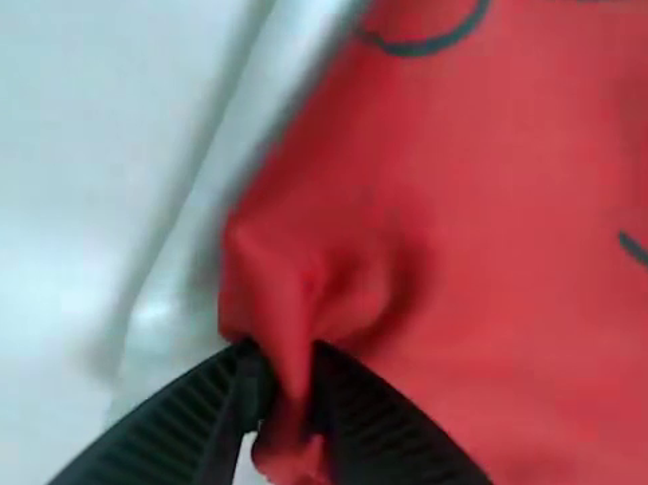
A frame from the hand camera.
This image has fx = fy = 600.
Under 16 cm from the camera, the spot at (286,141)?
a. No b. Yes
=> b
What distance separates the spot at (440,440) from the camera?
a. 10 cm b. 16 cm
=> a
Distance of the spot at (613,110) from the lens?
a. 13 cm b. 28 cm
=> a
